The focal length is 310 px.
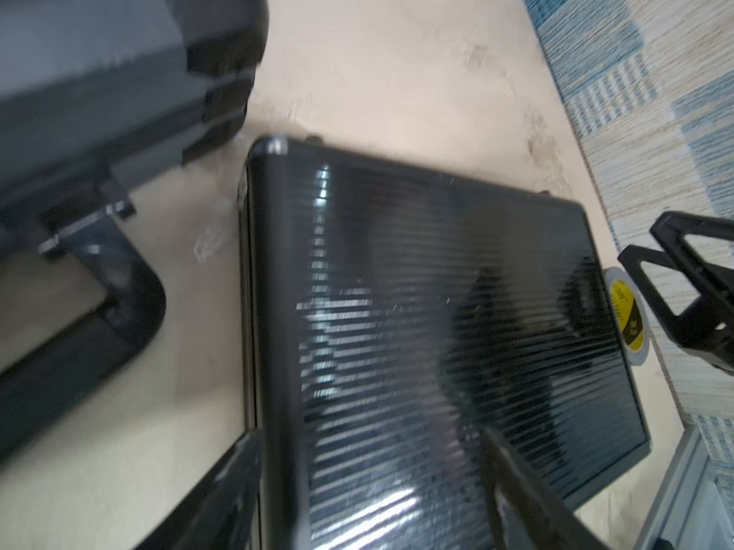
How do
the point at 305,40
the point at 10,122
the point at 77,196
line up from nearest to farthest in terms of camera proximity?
the point at 10,122 < the point at 77,196 < the point at 305,40

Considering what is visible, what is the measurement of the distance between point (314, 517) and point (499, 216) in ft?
0.63

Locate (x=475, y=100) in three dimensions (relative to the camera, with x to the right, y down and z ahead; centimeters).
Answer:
(11.5, -17.5, 32.2)

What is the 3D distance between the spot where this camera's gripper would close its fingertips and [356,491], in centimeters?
4.2

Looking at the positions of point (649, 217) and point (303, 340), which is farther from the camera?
point (649, 217)

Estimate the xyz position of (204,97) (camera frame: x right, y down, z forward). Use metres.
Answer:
(-0.067, -0.069, 0.126)

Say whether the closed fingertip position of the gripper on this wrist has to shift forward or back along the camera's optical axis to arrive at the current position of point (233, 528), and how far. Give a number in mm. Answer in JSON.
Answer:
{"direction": "back", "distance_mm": 30}

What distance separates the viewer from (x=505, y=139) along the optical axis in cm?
33.9

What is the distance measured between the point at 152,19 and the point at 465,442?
19.5 centimetres

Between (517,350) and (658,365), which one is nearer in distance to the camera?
(517,350)

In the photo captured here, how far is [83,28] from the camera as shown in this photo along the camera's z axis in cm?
7.7

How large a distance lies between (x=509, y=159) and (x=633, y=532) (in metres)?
0.40

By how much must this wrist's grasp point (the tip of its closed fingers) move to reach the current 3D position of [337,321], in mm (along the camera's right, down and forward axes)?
(-14, -29, 39)

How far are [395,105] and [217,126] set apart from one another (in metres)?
0.16

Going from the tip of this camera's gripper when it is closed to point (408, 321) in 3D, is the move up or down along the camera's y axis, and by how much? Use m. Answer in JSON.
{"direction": "up", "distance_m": 0.026}

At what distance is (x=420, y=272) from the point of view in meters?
0.17

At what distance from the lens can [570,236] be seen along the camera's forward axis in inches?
10.00

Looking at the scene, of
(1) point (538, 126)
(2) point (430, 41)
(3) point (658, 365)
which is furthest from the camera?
(3) point (658, 365)

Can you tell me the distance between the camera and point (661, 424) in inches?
16.26

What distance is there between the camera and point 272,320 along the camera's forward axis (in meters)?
0.12

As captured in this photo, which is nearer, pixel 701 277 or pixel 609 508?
pixel 701 277

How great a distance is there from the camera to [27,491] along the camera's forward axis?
0.12 m

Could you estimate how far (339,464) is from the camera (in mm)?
123

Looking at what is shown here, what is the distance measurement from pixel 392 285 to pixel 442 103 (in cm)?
22.0

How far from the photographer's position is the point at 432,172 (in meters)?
0.19

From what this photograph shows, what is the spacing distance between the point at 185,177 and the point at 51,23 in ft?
0.33

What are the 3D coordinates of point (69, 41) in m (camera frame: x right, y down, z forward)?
(-0.074, -0.055, 0.076)
